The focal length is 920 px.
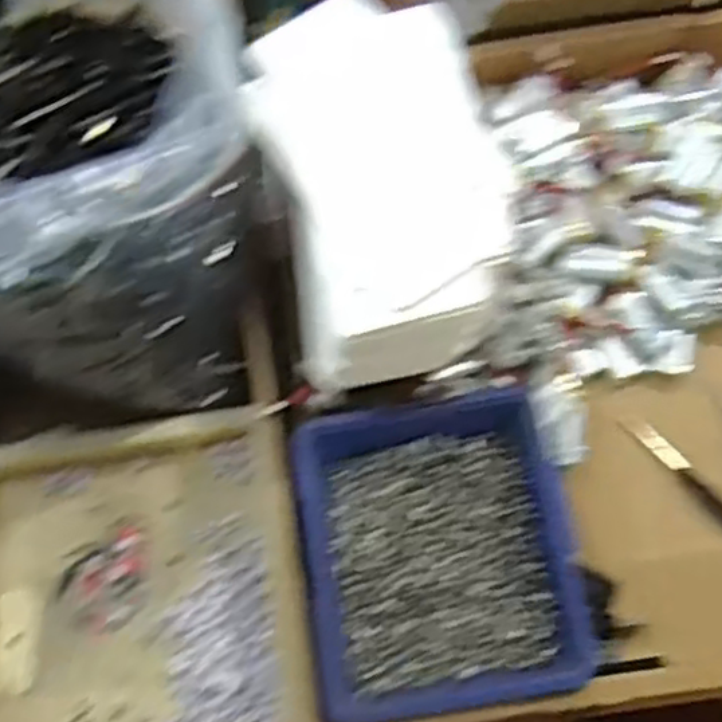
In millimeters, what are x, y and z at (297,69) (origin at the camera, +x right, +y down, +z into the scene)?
(-33, -150, 467)

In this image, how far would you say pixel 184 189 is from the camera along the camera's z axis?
0.418 meters

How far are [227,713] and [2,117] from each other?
1.095ft

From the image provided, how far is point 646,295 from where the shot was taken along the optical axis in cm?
50.7

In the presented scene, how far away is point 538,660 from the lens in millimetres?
441

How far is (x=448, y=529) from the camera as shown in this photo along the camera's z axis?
0.471 m

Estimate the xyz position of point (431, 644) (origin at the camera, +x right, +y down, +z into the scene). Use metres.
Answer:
(0.034, 0.135, 0.453)

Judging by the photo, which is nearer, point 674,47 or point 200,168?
point 200,168

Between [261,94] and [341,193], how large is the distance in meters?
0.072

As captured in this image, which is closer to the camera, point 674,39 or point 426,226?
point 426,226

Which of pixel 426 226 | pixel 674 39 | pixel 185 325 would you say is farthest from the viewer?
pixel 674 39

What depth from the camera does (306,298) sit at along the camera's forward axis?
0.455 m

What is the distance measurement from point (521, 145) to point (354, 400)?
17.6cm

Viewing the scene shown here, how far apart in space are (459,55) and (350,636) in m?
0.294

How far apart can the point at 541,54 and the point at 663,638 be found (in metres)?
0.336

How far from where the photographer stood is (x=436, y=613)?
18.06 inches

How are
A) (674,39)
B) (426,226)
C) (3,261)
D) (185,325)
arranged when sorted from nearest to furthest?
(3,261) → (426,226) → (185,325) → (674,39)

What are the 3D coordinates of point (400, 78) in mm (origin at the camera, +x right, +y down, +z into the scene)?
(20, -145, 465)

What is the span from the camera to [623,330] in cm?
51.1

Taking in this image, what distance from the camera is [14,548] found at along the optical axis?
1.670ft

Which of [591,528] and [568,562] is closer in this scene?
[568,562]

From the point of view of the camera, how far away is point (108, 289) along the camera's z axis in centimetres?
43.6

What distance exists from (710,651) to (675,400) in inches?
5.20
